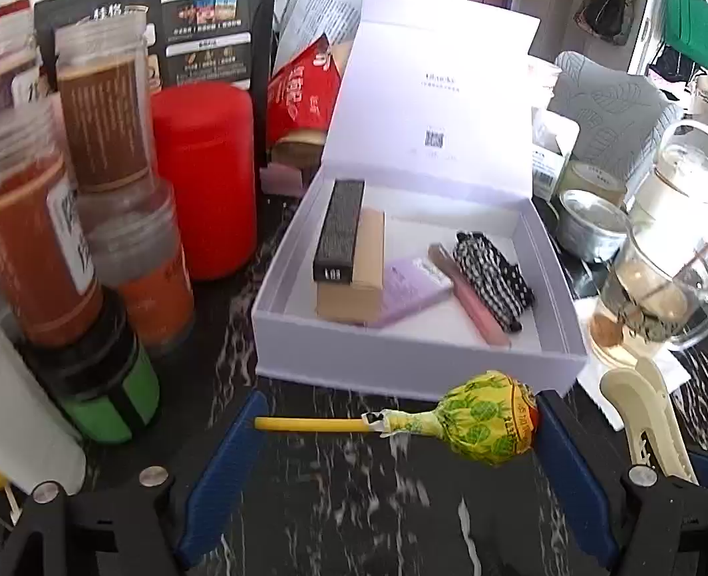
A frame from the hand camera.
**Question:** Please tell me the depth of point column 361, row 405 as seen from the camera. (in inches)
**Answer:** The camera sees point column 361, row 405 at a depth of 10 in.

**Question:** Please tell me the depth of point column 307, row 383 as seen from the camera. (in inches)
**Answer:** The camera sees point column 307, row 383 at a depth of 11 in.

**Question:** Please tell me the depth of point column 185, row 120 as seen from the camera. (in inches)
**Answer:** The camera sees point column 185, row 120 at a depth of 10 in.

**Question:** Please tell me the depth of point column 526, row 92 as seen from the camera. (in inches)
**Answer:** The camera sees point column 526, row 92 at a depth of 17 in.

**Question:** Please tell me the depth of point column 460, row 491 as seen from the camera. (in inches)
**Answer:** The camera sees point column 460, row 491 at a depth of 9 in.

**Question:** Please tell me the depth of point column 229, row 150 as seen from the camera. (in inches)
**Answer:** The camera sees point column 229, row 150 at a depth of 11 in.

